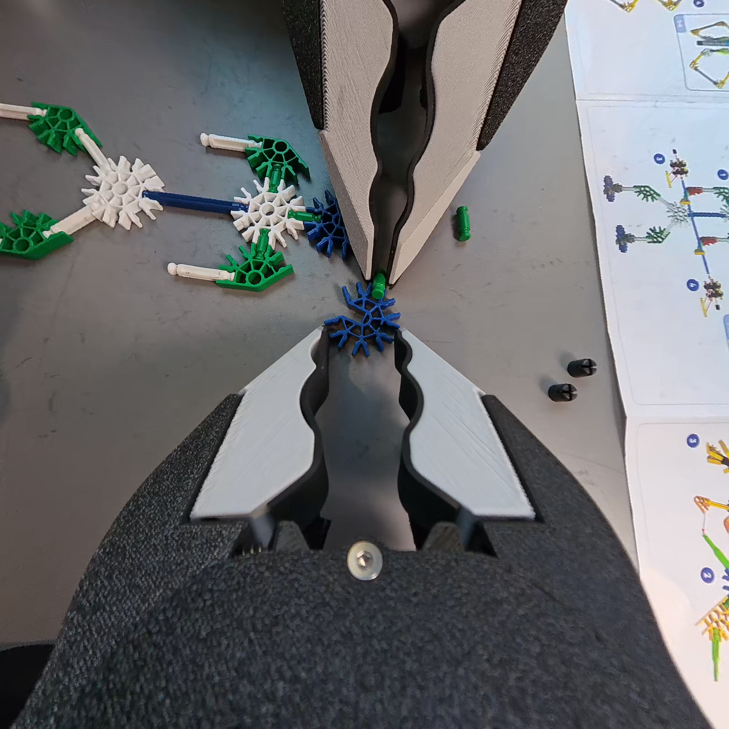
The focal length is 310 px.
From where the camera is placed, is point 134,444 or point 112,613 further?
point 134,444

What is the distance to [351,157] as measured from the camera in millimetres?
122

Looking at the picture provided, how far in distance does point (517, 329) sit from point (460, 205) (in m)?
0.076

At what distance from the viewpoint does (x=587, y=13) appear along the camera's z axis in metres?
0.193

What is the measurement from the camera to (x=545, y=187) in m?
0.174

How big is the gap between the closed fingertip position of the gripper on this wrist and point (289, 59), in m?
0.173

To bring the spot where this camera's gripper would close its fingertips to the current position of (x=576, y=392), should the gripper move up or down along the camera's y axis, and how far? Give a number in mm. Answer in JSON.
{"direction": "down", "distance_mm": 29}

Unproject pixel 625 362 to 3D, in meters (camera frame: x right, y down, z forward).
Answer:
(0.136, -0.001, 0.160)

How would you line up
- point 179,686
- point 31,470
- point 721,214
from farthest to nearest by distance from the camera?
point 721,214, point 31,470, point 179,686

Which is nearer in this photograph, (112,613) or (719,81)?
(112,613)

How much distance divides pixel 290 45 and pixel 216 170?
9.2cm

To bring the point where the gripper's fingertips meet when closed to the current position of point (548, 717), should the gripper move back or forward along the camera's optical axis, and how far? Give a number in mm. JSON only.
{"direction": "back", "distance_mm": 115}

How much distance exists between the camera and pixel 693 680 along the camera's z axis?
5.43 inches

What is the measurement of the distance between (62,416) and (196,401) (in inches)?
2.43

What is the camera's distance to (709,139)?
7.17 inches

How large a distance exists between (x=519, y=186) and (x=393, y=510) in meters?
0.188

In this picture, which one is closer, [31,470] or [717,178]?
[31,470]

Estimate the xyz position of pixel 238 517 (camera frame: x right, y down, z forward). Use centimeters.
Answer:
(-2.6, 3.1, 6.2)

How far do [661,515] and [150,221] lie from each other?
0.298m

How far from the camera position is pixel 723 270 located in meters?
0.170

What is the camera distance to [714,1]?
0.196m

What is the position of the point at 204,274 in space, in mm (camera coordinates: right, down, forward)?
(-80, -45, 153)

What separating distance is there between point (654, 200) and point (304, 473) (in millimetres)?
240

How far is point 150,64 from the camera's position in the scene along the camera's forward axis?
0.176 m

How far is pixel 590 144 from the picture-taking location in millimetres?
179

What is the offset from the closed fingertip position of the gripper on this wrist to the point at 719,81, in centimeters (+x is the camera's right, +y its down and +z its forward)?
(21.8, -16.0, 3.5)

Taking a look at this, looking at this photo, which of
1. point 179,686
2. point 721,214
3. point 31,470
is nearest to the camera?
point 179,686
